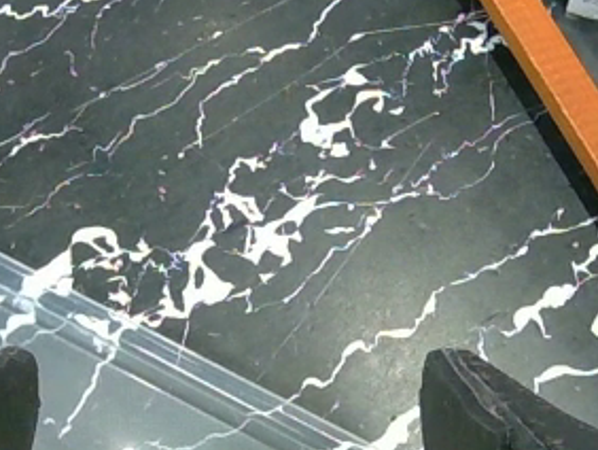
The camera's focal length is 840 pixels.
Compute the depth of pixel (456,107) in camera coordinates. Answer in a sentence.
The distance from the camera to pixel (456,107) is 36.7 cm.
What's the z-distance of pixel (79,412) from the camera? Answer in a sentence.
The z-distance from the camera to pixel (79,412) is 34.5 cm.
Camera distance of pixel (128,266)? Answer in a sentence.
Seen from the camera, pixel (128,266) lies at a depth of 36.0 cm.
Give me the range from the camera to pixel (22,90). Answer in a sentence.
Pixel (22,90) has a depth from the camera of 38.4 cm.
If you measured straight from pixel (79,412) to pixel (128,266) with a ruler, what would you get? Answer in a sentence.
The vector from pixel (79,412) to pixel (128,266) has a length of 6.5 cm.
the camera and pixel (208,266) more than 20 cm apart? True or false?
True
